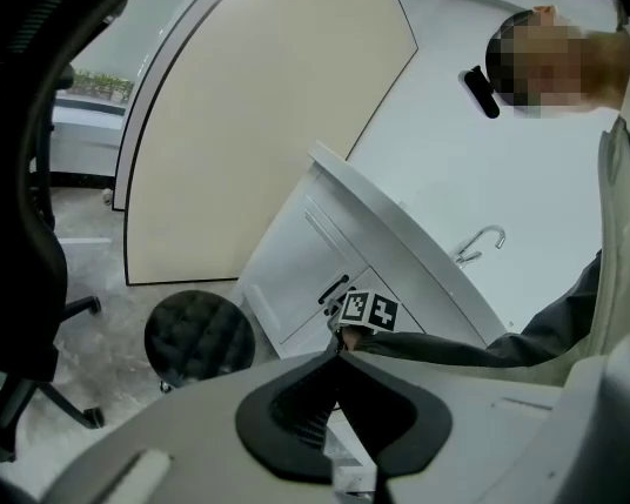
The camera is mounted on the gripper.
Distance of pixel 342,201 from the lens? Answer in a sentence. The camera sees pixel 342,201 at a depth of 17.8 in.
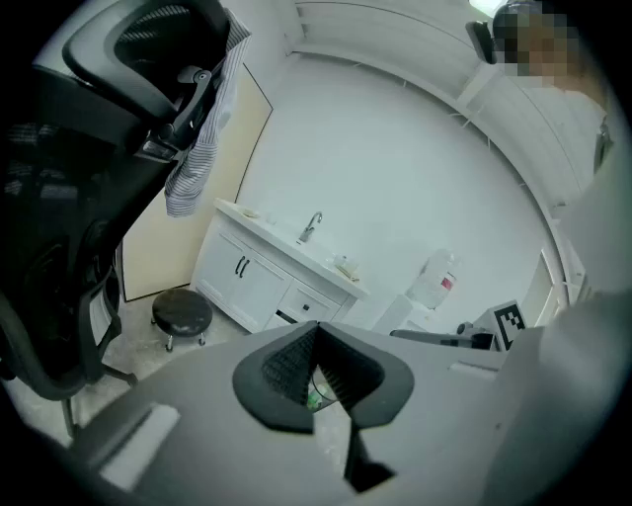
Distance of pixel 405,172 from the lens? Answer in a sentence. The camera sees pixel 405,172 at a depth of 40.8 in.
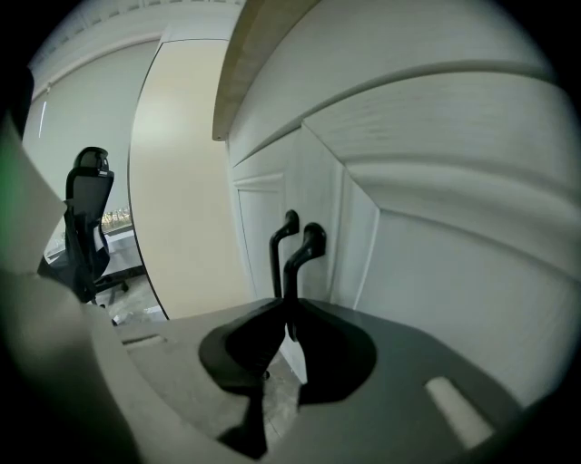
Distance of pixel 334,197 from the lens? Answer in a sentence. The camera sees pixel 334,197 at a depth of 2.4 in.
